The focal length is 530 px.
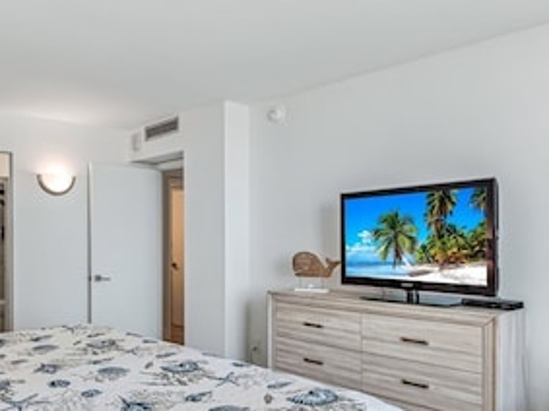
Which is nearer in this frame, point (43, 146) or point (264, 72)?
point (264, 72)

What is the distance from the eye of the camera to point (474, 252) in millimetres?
2950

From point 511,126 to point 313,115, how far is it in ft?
4.54

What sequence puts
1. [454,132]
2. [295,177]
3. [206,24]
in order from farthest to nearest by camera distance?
[295,177] > [454,132] > [206,24]

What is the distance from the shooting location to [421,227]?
10.4 feet

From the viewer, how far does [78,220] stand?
185 inches

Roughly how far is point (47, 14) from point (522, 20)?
2418 mm

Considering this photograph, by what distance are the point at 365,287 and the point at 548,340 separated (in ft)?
3.58

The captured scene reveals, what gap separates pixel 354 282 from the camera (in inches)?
137

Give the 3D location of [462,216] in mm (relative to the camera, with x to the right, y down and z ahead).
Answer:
(984, 71, 3010)

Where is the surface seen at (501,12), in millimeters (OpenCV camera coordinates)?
(1094, -942, 2884)

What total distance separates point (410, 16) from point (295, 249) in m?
1.86

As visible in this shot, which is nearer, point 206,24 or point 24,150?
point 206,24

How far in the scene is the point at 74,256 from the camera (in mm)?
4676

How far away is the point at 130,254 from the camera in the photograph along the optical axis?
16.4ft

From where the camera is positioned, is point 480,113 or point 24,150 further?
point 24,150

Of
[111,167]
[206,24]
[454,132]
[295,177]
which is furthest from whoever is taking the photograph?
[111,167]

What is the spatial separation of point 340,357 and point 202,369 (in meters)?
1.51

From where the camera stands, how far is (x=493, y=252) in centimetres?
287

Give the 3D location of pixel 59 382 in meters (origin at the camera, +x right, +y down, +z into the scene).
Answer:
(-0.74, 0.61, 1.69)

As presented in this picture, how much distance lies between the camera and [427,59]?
11.5 feet

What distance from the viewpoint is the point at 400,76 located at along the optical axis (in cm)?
362

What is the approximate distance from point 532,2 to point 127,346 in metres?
2.51
